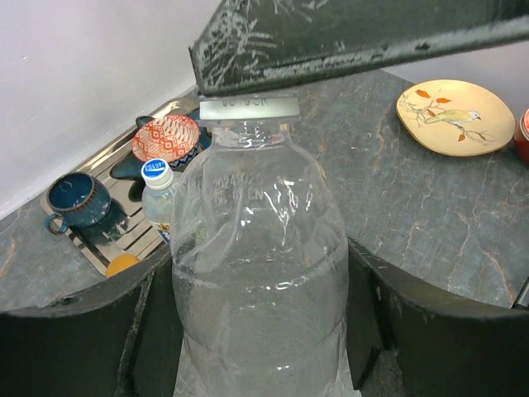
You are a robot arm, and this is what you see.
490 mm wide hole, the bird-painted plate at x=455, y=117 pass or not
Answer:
Yes.
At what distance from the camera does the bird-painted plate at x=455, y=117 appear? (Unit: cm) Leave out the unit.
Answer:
60.7
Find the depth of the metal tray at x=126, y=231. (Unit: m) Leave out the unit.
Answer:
0.537
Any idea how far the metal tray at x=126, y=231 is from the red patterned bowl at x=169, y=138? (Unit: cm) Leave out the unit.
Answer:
18.8
